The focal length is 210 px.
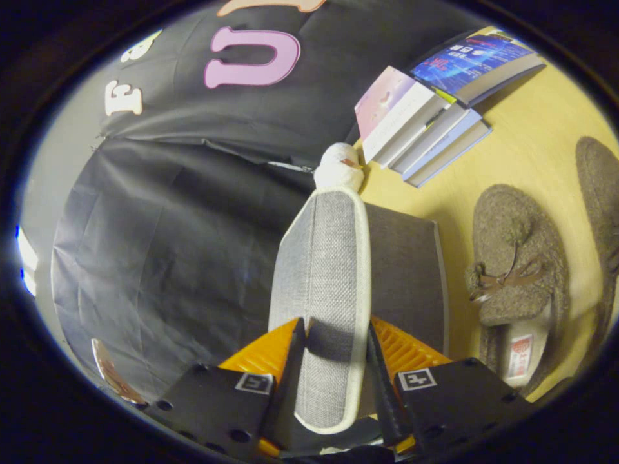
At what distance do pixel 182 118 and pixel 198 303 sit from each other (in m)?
0.863

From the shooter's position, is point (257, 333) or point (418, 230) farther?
point (257, 333)

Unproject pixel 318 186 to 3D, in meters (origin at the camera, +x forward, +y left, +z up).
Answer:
(0.567, -0.023, 0.143)

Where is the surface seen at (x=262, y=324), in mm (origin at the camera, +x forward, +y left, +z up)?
(626, 163, -345)

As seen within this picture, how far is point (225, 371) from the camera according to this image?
0.065 m

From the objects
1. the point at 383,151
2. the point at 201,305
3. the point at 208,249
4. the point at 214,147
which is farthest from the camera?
the point at 214,147

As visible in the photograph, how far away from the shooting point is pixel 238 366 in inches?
3.06

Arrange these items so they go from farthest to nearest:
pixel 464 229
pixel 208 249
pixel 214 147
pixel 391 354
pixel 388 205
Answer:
pixel 214 147, pixel 208 249, pixel 388 205, pixel 464 229, pixel 391 354

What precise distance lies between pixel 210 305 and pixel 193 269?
0.149 metres

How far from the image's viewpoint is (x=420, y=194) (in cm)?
32.3

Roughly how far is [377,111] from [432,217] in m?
0.247

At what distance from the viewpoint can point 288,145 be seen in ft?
2.783

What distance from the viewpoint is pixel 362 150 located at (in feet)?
1.911

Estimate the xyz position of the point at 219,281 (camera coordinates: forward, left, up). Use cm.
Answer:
(64.2, 30.2, -18.2)

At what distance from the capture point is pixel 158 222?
2.093ft

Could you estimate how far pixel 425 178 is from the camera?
0.308 m

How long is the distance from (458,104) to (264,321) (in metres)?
0.789

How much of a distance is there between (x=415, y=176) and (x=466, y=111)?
15.8 centimetres

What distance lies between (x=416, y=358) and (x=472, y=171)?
286 millimetres

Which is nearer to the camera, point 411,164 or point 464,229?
point 464,229

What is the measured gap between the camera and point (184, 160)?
0.790m

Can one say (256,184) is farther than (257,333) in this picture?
Yes

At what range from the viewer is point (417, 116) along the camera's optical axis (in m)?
0.222
